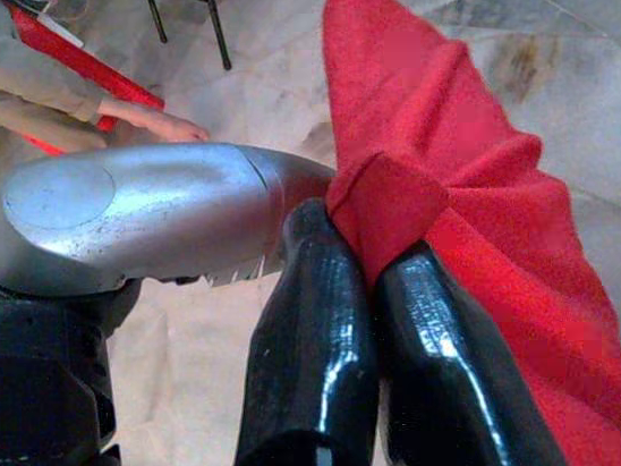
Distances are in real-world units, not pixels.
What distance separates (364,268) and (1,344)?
0.188 metres

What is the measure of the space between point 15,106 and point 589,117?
134.0 centimetres

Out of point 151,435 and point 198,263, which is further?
point 151,435

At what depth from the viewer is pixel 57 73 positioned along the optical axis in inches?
47.15

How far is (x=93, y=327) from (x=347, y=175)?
0.205m

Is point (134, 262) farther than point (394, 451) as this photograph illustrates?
Yes

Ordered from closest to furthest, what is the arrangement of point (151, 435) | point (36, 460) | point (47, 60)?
point (36, 460) < point (151, 435) < point (47, 60)

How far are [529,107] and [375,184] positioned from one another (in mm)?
878

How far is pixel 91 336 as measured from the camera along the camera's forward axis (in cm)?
22.9

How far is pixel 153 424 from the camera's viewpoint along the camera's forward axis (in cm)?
101.1

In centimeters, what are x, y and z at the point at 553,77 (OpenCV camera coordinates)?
(44.3, -28.3, 81.9)

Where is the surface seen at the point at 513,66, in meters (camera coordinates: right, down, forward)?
(0.389, -0.318, 0.859)

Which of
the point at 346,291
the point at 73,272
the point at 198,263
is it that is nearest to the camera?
the point at 346,291

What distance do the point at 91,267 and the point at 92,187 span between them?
0.128 feet

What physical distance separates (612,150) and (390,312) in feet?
2.753

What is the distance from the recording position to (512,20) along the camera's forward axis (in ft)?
2.915

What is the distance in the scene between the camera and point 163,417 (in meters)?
1.005

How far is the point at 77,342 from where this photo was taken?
220 mm

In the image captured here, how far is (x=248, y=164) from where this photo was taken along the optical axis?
0.884 ft

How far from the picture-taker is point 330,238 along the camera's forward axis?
6.7cm

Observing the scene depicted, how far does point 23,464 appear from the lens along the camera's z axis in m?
0.167

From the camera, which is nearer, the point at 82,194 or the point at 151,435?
the point at 82,194

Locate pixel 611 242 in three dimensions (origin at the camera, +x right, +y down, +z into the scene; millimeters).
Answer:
(459, 14, 690)
